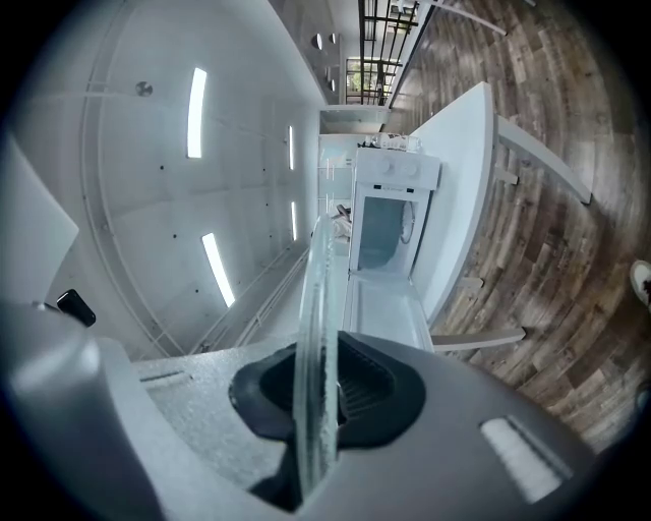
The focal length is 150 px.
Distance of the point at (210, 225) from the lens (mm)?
Estimated at 1911 millimetres.
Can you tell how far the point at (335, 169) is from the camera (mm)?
It's about 3443 millimetres away.
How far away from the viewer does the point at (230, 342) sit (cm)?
191.1 centimetres from the camera.
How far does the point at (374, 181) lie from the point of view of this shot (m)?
The point at (374, 181) sits about 0.314 metres away.
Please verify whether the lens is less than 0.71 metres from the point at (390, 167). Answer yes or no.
Yes
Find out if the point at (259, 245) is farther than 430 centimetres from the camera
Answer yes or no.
No
